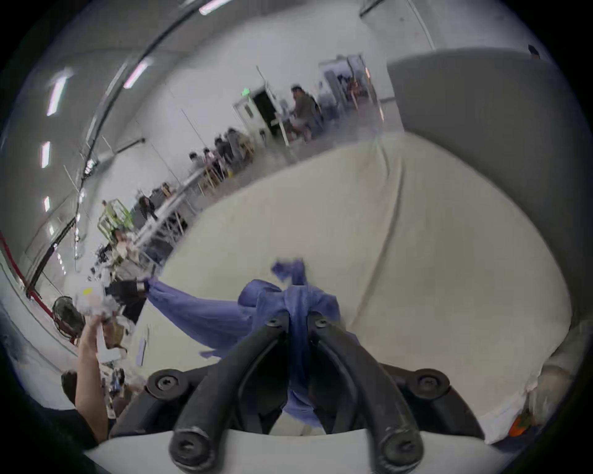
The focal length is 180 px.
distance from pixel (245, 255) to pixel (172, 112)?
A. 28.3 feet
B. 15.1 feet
A. 28.3 feet
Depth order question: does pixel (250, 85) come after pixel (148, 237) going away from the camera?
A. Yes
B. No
A. Yes
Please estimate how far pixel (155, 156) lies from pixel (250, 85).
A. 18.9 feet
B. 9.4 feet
A. 18.9 feet
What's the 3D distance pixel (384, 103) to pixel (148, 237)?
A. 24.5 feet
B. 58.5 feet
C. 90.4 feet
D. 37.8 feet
A. 24.5 feet
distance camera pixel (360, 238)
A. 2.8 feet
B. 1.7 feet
B. 1.7 feet
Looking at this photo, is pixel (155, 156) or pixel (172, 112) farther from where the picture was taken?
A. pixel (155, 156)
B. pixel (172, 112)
A. pixel (155, 156)
